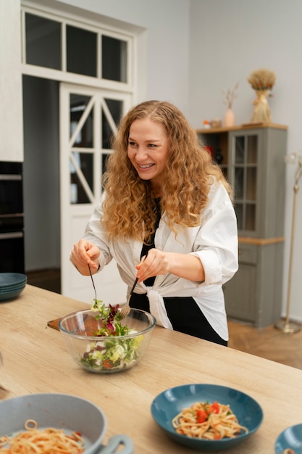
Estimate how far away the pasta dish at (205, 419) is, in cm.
97.5
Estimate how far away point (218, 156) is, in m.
5.016
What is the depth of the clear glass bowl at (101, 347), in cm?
128.2
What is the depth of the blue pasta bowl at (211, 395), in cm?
104.0
